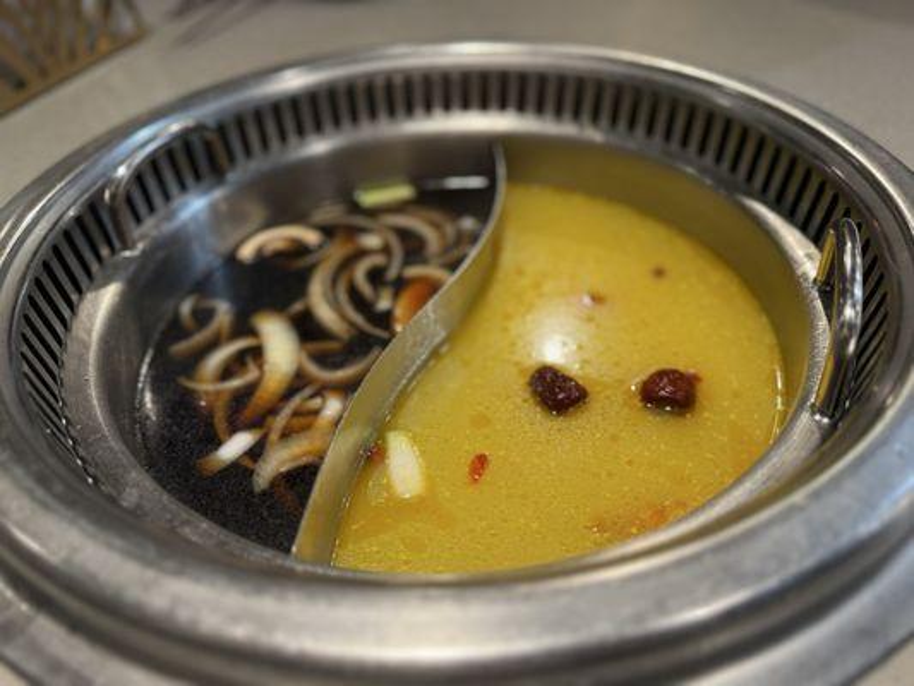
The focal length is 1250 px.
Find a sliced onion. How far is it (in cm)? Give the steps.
Pixel: (273, 362)
Edge pixels: (261, 415), (282, 314)
Span in pixels = √((282 − 261)² + (415 − 314)²) = 103 px
True span ≈ 4.6 cm
Distance = focal length × true span ÷ span in pixels = 1250 × 4.6 ÷ 103 = 55.8 cm
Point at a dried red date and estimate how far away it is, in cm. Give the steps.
Pixel: (669, 390)
Edge pixels: (640, 391), (695, 386)
Span in pixels = √((695 − 640)² + (391 − 386)²) = 55 px
True span ≈ 2.3 cm
Distance = focal length × true span ÷ span in pixels = 1250 × 2.3 ÷ 55 = 52.3 cm
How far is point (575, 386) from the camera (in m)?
0.521
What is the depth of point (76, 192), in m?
0.547
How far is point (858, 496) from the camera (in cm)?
40.4
